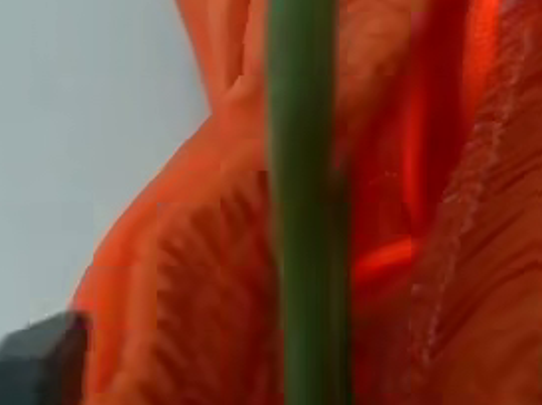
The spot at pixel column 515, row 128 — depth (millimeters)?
Around 88 millimetres.
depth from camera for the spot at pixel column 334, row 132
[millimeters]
Around 73 millimetres.
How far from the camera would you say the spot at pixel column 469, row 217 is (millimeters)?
Around 84 millimetres.
